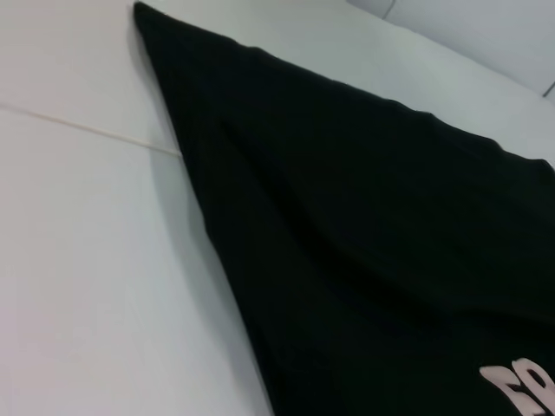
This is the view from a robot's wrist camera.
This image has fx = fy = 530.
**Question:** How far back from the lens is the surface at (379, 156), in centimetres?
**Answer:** 43.2cm.

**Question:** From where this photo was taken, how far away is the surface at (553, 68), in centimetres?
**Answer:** I'd say 100.9cm.

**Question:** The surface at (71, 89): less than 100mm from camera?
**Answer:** No.

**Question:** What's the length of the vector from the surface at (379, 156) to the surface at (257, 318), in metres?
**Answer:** The distance is about 0.237m.

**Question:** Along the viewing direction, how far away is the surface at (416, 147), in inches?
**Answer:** Roughly 19.1in.

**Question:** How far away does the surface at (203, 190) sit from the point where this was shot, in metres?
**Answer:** I'd say 0.289m.

